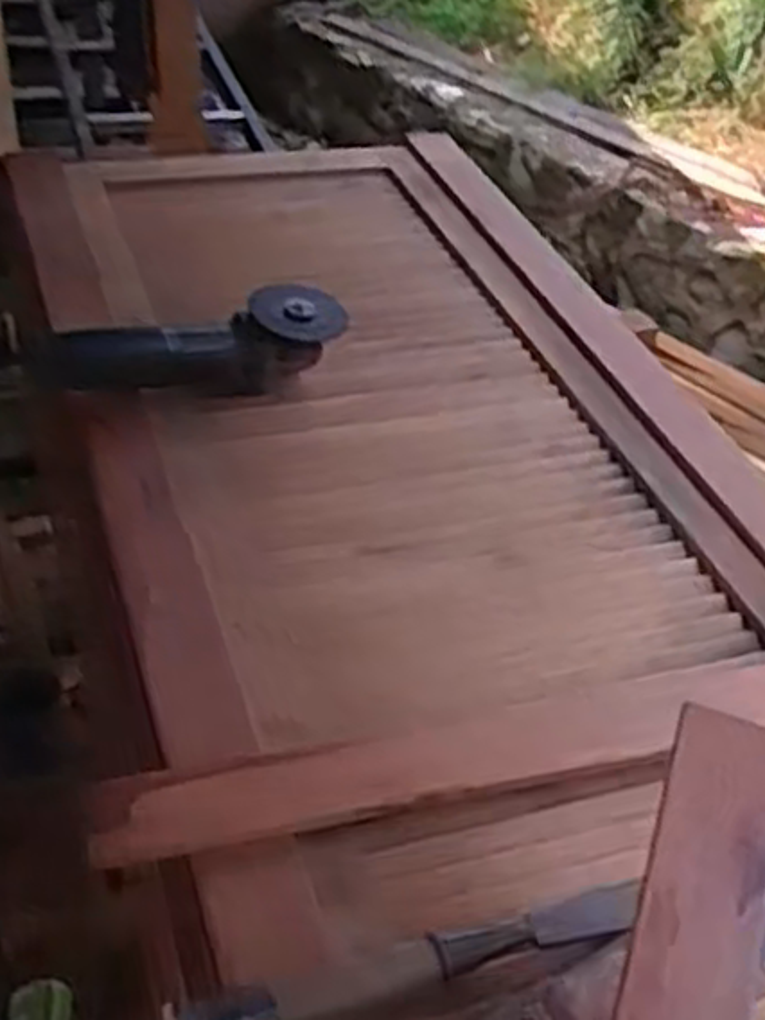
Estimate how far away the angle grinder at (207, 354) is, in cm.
130.7
